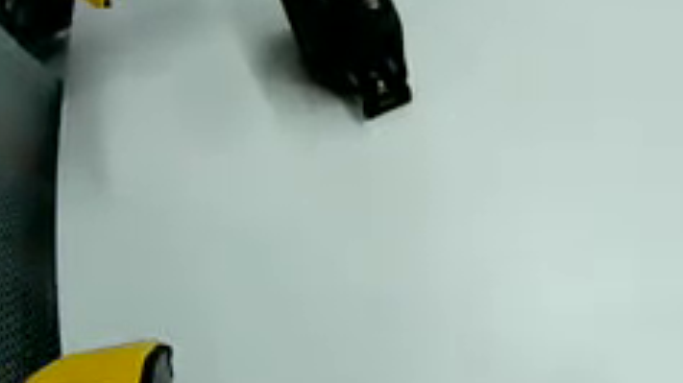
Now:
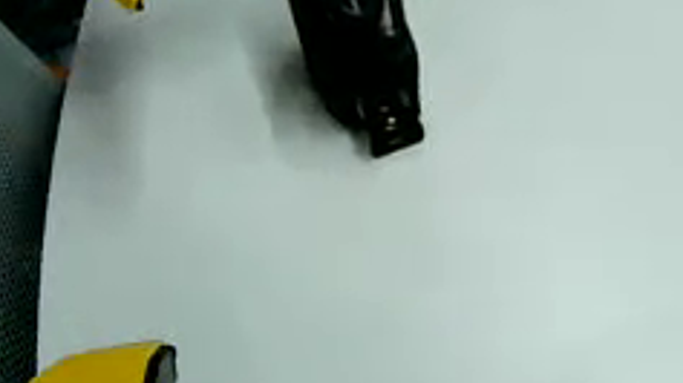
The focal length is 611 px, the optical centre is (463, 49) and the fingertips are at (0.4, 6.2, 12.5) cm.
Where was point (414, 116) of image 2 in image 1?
[403, 80]
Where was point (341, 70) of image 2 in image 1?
[330, 44]
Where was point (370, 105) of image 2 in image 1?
[360, 72]
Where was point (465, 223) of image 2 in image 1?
[454, 204]
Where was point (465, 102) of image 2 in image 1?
[450, 78]
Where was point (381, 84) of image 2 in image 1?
[370, 55]
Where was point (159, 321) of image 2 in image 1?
[161, 317]
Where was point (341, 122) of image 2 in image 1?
[333, 91]
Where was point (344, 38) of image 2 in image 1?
[332, 14]
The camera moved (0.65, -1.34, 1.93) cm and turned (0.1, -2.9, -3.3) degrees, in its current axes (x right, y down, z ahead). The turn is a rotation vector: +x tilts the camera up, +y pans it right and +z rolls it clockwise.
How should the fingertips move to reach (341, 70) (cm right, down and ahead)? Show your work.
Match in image 1: (330, 44)
Lens distortion: small
Without the rotation = (330, 44) rotated by (-0.1, 2.9, 3.3) degrees = (363, 38)
Parallax in y = 38 − 70 = -32 px
Pixels from centre = 38 − 49 = -11 px
Depth = (focal length × move down − pixels from centre × move ahead) / parallax = (611 × (-1.34) − (-11) × 1.93) / (-32) = (-818.74 − (-21.23)) / (-32) = -797.51 / (-32) = 24.9 cm
Right of the camera = (x − centre x) × depth / focal length = (341 − 463) × 24.9 / 611 = -5.0 cm
Down from the camera = (y − centre y) × depth / focal length = (70 − 49) × 24.9 / 611 = 0.9 cm
From the fingertips = (right, down, depth) − fingertips = (-5.0, 0.9, 24.9) − (0.4, 6.2, 12.5) = (-5.4, -5.3, 12.4) cm
Would closing now pinch that exact spot? no
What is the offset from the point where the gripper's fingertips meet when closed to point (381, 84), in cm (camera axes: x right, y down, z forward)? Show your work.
Match in image 1: (370, 55)
Lens distortion: small
Without the rotation = (370, 55) rotated by (-0.1, 2.9, 3.3) degrees = (401, 52)
Parallax in y = 52 − 84 = -32 px
Pixels from centre = 52 − 49 = 3 px
Depth = (focal length × move down − pixels from centre × move ahead) / parallax = (611 × (-1.34) − 3 × 1.93) / (-32) = (-818.74 − 5.79) / (-32) = -824.53 / (-32) = 25.8 cm
Right of the camera = (x − centre x) × depth / focal length = (381 − 463) × 25.8 / 611 = -3.5 cm
Down from the camera = (y − centre y) × depth / focal length = (84 − 49) × 25.8 / 611 = 1.5 cm
From the fingertips = (right, down, depth) − fingertips = (-3.5, 1.5, 25.8) − (0.4, 6.2, 12.5) = (-3.9, -4.7, 13.3) cm
Would closing now pinch that exact spot? no
